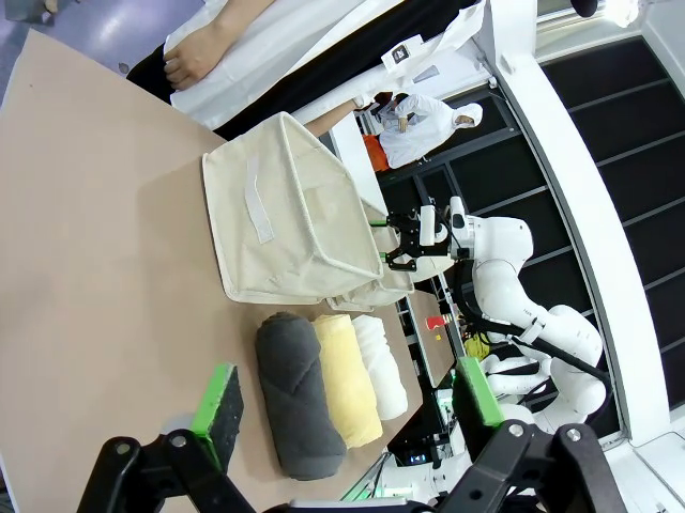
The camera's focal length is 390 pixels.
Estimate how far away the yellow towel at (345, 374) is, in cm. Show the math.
Actual size ≈ 20.9 cm
Opposite edges: (333, 315), (361, 445)
Apparent size = √((361 − 333)² + (445 − 315)²) = 133 px
Distance from the camera = focal length × actual size / apparent size = 390 × 20.9 / 133 = 61.3 cm
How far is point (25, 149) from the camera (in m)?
0.246
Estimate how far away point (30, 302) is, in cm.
22.3
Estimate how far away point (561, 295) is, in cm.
378.9
